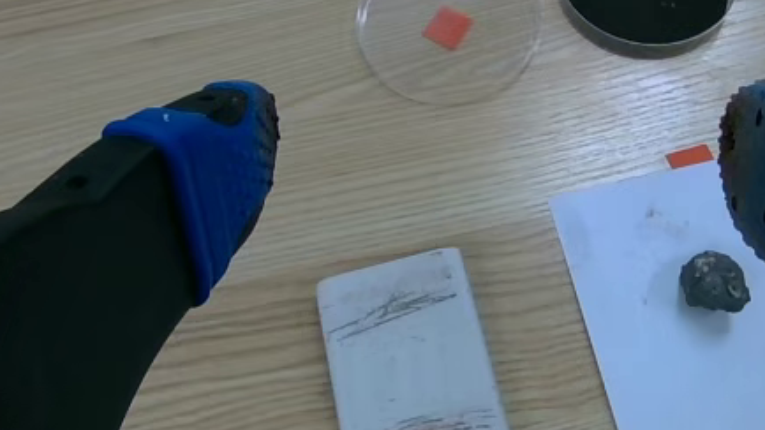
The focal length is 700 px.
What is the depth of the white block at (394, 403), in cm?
26.2
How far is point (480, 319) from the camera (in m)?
0.272
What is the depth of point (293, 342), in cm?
28.5
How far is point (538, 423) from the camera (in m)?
0.264
